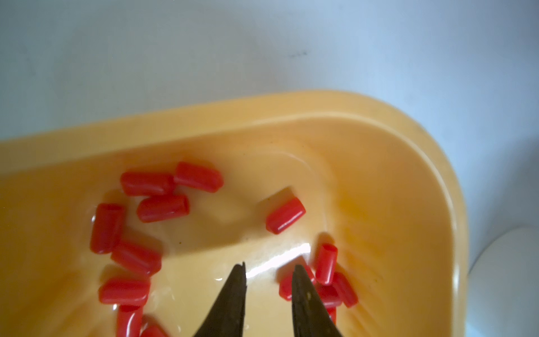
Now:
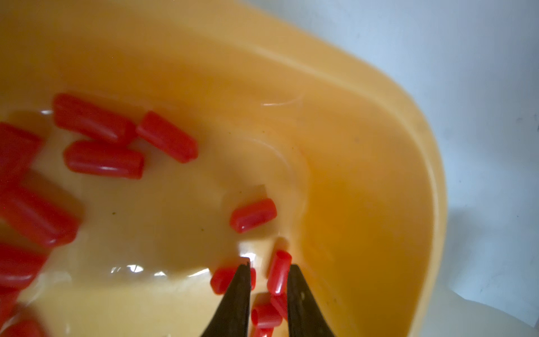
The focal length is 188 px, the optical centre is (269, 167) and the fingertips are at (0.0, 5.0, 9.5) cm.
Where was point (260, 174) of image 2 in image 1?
[282, 179]
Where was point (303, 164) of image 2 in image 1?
[317, 157]
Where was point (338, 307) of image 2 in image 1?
[387, 284]
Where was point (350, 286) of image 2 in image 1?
[391, 263]
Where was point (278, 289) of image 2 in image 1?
[327, 279]
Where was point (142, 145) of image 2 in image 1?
[182, 189]
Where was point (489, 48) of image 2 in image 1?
out of view
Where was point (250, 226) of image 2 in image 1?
[285, 226]
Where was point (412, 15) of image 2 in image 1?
out of view
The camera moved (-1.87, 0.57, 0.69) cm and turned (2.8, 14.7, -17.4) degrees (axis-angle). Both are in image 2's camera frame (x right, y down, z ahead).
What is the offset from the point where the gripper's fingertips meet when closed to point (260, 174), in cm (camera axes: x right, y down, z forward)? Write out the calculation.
Same point in image 1: (282, 179)
Lens distortion: small
With the camera's turn undone = (282, 179) rotated by (-2.8, -14.7, 17.4) degrees = (228, 184)
Shift in x = 228 - 260 = -32 px
Pixels from centre = 228 - 269 = -41 px
Depth = (focal length * move right - pixels from centre * move ahead) / shift = (188 * (-1.87) - (-41) * 0.69) / (-32) = (-351.56 - (-28.29)) / (-32) = -323.27 / (-32) = 10.1 cm
Right of the camera = (x - centre x) * depth / focal length = (260 - 269) * 10.1 / 188 = -0.5 cm
Down from the camera = (y - centre y) * depth / focal length = (174 - 167) * 10.1 / 188 = 0.4 cm
Offset = (right, down, depth) - fingertips = (-0.5, 0.4, 10.1) - (0.0, 5.0, 9.5) = (-0.5, -4.6, 0.6) cm
Between the fingers? no
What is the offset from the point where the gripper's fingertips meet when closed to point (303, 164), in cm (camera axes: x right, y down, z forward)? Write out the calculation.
Same point in image 1: (317, 157)
Lens distortion: small
With the camera's turn undone = (317, 157) rotated by (-2.8, -14.7, 17.4) degrees = (268, 173)
Shift in x = 268 - 303 = -35 px
Pixels from centre = 268 - 269 = -1 px
Depth = (focal length * move right - pixels from centre * move ahead) / shift = (188 * (-1.87) - (-1) * 0.69) / (-35) = (-351.56 - (-0.69)) / (-35) = -350.87 / (-35) = 10.0 cm
Right of the camera = (x - centre x) * depth / focal length = (303 - 269) * 10.0 / 188 = 1.8 cm
Down from the camera = (y - centre y) * depth / focal length = (164 - 167) * 10.0 / 188 = -0.2 cm
Offset = (right, down, depth) - fingertips = (1.8, -0.2, 10.0) - (0.0, 5.0, 9.5) = (1.8, -5.2, 0.5) cm
Between the fingers? no
